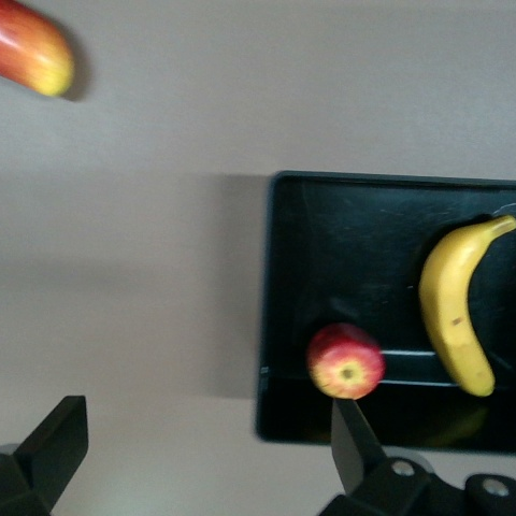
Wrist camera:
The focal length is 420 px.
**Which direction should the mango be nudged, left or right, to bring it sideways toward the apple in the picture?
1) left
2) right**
2

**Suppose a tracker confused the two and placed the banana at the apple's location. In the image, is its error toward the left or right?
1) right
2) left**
2

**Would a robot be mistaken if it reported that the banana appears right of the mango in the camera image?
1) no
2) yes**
1

